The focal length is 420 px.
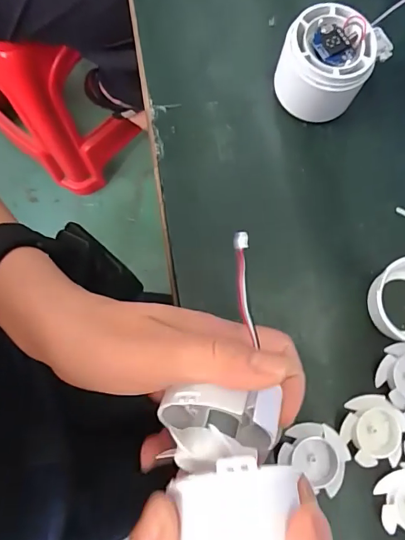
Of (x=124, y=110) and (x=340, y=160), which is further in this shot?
(x=124, y=110)

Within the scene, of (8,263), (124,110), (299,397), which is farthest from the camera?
(124,110)

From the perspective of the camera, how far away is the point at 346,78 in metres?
0.255

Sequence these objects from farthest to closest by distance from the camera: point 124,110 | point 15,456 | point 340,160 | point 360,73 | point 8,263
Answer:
1. point 124,110
2. point 15,456
3. point 340,160
4. point 360,73
5. point 8,263

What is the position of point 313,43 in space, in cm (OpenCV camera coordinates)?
(7.1, -14.5, 26.2)

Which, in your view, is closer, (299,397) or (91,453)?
(299,397)

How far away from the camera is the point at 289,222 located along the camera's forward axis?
0.298 meters

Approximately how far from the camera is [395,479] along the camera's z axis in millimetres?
248

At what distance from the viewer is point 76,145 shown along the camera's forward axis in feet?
2.882

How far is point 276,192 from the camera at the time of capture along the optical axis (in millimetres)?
298

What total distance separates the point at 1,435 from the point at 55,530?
0.103 m

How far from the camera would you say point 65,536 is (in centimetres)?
41.3

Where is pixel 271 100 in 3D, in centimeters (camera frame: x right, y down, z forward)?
(5.1, -12.3, 30.1)

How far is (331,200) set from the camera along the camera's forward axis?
29.6cm

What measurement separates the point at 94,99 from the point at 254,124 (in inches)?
27.97

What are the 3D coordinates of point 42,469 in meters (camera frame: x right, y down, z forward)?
(-0.148, 0.186, 0.413)

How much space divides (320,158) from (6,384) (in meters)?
0.343

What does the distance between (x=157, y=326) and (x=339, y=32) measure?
0.726 feet

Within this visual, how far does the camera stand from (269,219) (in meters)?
0.298

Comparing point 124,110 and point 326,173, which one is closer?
point 326,173

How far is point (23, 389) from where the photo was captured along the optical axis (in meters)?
0.413

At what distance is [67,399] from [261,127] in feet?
1.016

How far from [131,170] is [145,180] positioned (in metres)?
0.043
